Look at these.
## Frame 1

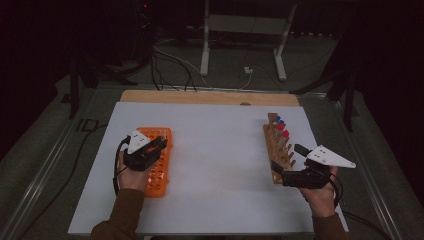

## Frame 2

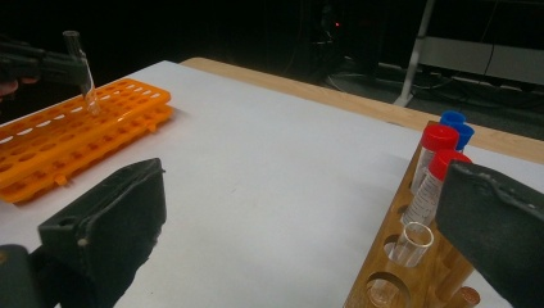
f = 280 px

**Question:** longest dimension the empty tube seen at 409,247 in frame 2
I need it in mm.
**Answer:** 28mm

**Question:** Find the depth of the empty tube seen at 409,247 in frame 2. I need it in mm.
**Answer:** 148mm

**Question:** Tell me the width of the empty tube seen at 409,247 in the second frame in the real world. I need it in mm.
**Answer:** 16mm

